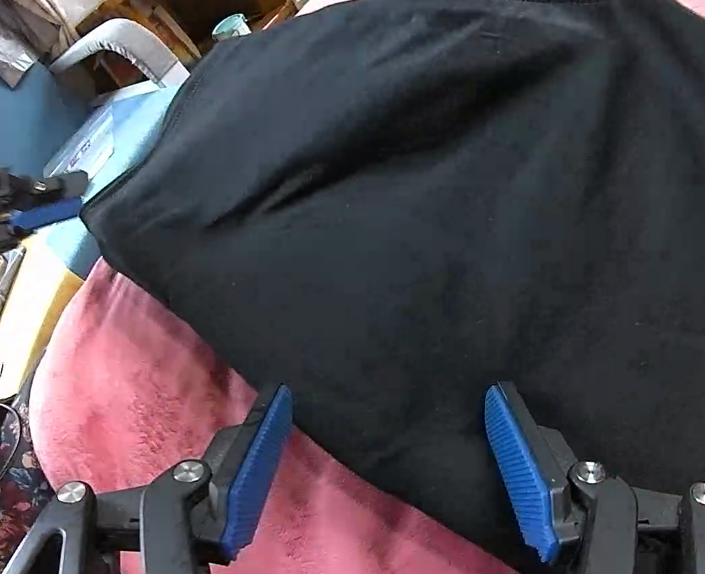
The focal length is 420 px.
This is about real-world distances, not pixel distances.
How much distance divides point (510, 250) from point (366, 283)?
0.053 metres

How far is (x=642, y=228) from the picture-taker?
0.119 m

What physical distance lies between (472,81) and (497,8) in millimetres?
54

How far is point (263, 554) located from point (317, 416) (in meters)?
0.062

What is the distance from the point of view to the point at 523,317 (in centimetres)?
12.8

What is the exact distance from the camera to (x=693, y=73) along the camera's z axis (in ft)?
0.400

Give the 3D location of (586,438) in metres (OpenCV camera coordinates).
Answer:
(0.068, 0.045, 0.104)

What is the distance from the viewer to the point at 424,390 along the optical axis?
0.134m

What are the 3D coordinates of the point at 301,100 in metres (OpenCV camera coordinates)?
(-0.028, -0.096, 0.202)

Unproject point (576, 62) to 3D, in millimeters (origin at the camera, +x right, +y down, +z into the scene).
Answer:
(99, -101, 149)

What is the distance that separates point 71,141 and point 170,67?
0.456m

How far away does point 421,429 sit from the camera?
130mm

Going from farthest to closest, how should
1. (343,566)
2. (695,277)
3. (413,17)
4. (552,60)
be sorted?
(413,17) → (552,60) → (343,566) → (695,277)

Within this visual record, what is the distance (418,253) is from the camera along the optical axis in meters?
0.150

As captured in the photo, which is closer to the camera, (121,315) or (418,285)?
(418,285)

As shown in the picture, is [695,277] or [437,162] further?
[437,162]

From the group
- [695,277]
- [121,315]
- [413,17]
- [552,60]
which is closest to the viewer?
[695,277]

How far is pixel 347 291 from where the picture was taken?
0.511 ft

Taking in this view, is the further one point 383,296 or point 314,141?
point 314,141

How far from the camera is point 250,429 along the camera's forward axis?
0.323 ft

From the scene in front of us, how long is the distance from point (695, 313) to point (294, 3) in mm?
1457

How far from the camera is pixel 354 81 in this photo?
18.7cm
